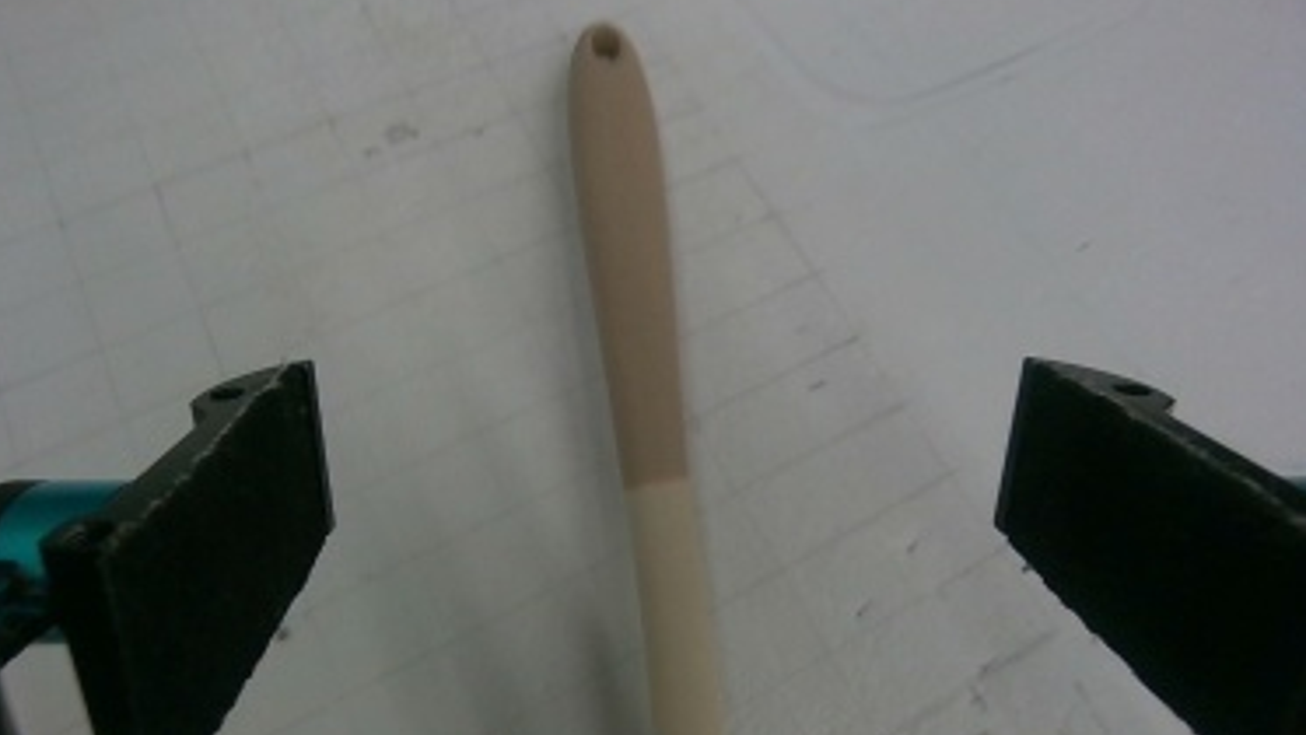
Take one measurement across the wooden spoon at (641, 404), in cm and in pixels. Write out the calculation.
Actual span ≈ 1.7 cm
Opposite edges: (610, 408), (683, 400)
Span in pixels = √((683 − 610)² + (408 − 400)²) = 73 px
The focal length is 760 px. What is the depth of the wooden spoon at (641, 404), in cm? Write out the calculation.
Depth = focal length × actual span ÷ span in pixels = 760 × 1.7 ÷ 73 = 17.7 cm
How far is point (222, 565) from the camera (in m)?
0.072
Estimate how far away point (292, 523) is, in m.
0.086
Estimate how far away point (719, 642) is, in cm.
16.3
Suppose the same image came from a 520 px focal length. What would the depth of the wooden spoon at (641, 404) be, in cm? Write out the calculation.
Depth = focal length × actual span ÷ span in pixels = 520 × 1.7 ÷ 73 = 12.1 cm
